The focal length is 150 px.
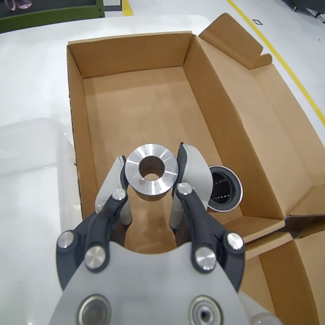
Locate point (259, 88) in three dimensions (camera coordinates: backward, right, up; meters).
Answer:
(-0.334, 0.226, 0.173)

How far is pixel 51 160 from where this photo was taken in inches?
7.99

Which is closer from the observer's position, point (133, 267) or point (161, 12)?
point (133, 267)

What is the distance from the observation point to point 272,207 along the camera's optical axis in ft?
0.587

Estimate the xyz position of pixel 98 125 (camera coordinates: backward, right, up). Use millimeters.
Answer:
(-237, -108, 61)

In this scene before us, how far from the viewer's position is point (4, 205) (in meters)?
0.189

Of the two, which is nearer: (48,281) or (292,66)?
(48,281)

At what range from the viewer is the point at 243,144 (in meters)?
0.202

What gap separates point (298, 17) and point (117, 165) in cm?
391.1

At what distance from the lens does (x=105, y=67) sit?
0.253 meters

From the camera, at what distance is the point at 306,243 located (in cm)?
16.7

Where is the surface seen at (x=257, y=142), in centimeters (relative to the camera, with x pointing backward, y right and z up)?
(-19.5, 12.4, 2.6)

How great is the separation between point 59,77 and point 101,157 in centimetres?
19.0

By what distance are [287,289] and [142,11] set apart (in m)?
2.110

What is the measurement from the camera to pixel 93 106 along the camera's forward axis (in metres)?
0.247

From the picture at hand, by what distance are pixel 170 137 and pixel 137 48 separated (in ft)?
0.543

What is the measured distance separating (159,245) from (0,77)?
1.376 ft

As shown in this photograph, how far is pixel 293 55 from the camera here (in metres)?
1.565

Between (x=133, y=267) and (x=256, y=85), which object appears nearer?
(x=133, y=267)

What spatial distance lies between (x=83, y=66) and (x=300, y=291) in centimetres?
44.3

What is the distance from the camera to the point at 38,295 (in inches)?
6.54

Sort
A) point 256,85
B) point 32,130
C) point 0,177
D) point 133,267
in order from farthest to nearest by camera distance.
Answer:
1. point 256,85
2. point 0,177
3. point 32,130
4. point 133,267

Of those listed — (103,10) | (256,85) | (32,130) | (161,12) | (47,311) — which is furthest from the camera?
(161,12)
